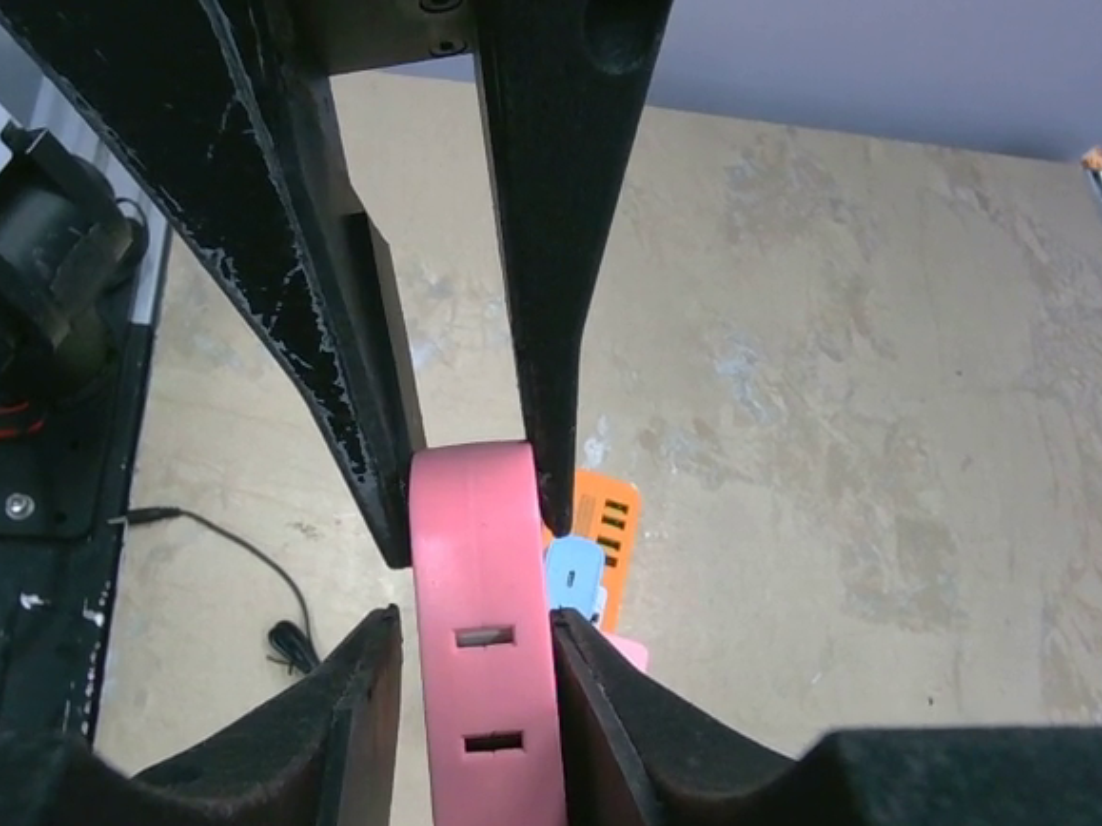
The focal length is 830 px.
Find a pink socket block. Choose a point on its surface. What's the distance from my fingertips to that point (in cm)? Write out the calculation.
Where the fingertips would meet: at (475, 615), depth ≈ 14.8 cm
Pink socket block: at (472, 484), depth ≈ 10.8 cm
Forward = object depth − fingertip depth = 10.8 − 14.8 = -4.0 cm
Right of the fingertips ≈ 0.0 cm
Down from the fingertips ≈ -2.4 cm
Distance = √(forward² + right² + down²) = √((-4.0)² + 0.0² + (-2.4)²) = 4.7 cm
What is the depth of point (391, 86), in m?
0.579
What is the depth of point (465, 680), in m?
0.103
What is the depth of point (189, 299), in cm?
48.6
